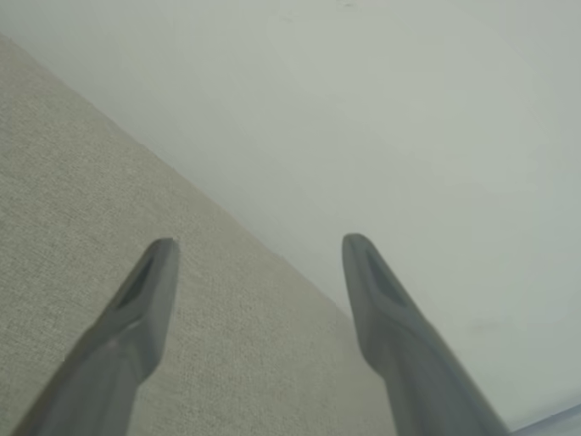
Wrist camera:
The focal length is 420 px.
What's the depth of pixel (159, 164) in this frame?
0.416 m
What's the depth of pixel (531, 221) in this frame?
0.758 m
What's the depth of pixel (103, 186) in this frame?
0.313 m
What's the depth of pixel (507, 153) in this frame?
0.669 m
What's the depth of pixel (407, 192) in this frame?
0.687 m
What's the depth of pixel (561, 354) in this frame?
1.010 m
